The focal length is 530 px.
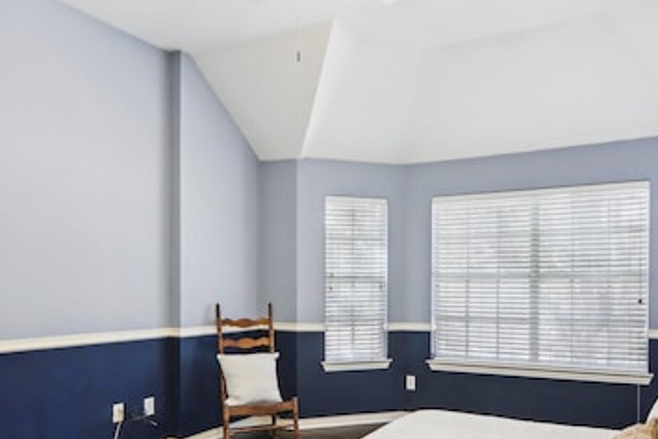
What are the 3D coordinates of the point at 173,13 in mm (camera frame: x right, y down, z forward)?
(-963, -1288, 3673)

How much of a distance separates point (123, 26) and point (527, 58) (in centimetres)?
278

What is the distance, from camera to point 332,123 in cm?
437

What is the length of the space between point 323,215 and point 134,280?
157 centimetres

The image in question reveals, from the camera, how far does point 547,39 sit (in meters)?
3.67

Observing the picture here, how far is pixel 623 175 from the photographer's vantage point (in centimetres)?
387

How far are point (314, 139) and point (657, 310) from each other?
9.67 feet

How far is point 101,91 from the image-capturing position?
381 centimetres

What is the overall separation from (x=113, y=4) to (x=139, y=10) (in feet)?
0.47

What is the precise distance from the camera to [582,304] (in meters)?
3.98

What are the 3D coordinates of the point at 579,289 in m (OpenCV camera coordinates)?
(1.99, 0.56, 4.00)

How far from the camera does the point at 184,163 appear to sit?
4187 mm

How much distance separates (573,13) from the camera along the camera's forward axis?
133 inches

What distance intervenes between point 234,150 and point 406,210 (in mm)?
1559

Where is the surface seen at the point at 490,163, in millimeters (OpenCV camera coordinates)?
(1377, -461, 4452)

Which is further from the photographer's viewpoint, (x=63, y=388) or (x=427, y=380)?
(x=427, y=380)

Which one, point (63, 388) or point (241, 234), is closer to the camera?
point (63, 388)

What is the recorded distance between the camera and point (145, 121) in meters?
4.08

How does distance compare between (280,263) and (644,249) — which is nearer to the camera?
(644,249)

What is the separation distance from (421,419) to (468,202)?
2.47m

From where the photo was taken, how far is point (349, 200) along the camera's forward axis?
469 cm
